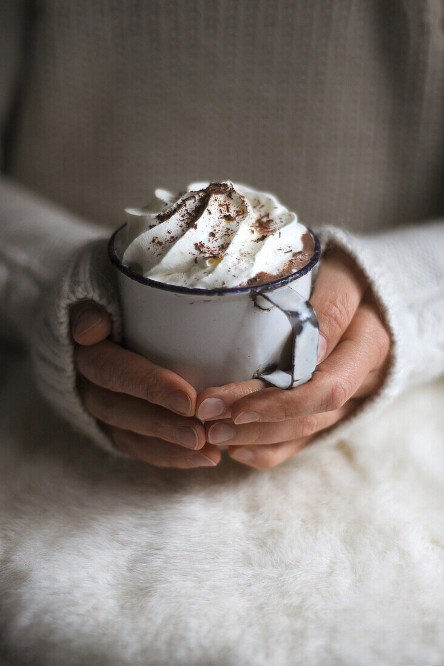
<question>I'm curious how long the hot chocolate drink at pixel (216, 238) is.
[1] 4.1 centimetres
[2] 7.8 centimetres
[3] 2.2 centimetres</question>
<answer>[2]</answer>
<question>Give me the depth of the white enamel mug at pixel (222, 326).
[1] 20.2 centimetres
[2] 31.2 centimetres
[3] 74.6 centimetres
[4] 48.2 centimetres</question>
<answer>[2]</answer>
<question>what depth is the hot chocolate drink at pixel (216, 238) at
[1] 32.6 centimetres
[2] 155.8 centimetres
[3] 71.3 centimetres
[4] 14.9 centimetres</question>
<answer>[1]</answer>
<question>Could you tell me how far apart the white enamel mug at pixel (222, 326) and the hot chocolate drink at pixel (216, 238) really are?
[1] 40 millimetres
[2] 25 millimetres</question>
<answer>[1]</answer>
